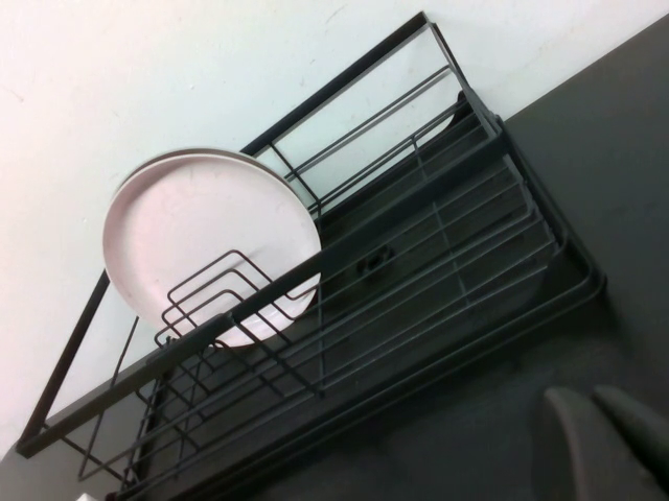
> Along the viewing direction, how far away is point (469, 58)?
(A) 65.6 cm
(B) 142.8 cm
A
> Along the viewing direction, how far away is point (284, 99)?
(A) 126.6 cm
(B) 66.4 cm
B
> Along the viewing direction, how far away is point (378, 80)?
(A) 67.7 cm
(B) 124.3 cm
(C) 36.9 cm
A
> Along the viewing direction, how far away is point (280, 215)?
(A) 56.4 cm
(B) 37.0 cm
A
